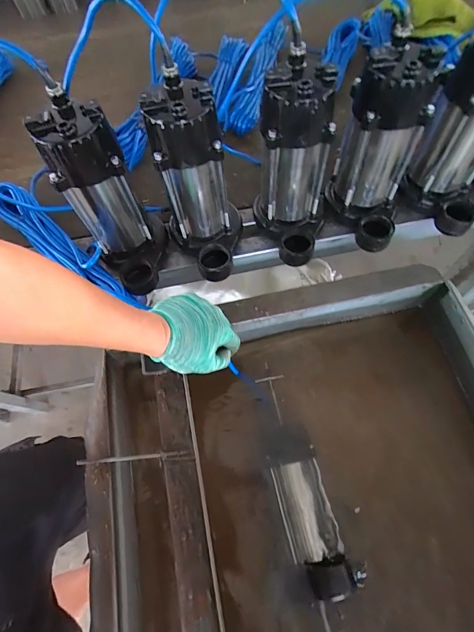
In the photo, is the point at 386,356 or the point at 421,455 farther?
the point at 386,356

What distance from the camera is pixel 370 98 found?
16.18 inches

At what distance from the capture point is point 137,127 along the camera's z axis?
665mm

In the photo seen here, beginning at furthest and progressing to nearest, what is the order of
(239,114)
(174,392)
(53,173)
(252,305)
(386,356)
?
(239,114), (386,356), (252,305), (174,392), (53,173)

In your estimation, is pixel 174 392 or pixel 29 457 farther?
pixel 29 457

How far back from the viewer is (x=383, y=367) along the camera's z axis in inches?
23.80

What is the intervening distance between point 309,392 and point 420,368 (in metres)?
0.201

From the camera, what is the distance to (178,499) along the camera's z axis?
0.422 metres

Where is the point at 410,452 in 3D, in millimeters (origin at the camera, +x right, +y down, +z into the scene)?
(287, 225, 552)

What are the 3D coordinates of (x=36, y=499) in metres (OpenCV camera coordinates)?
(-0.300, 0.275, 0.499)

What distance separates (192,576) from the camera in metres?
0.396

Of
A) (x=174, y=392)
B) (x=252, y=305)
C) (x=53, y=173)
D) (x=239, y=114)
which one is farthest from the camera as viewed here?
(x=239, y=114)

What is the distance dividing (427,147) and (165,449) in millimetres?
609

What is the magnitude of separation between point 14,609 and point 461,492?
0.621 meters

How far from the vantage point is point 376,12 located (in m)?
0.810

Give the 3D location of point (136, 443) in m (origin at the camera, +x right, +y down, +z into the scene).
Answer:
(-0.163, 0.207, 0.540)

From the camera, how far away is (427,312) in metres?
0.609

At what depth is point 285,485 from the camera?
52.5 centimetres

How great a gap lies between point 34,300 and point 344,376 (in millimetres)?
512

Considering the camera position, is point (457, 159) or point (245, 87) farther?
point (245, 87)

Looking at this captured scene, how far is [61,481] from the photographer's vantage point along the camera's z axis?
1.813 ft

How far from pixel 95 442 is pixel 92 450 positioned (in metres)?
0.011

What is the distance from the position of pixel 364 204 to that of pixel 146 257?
0.374m
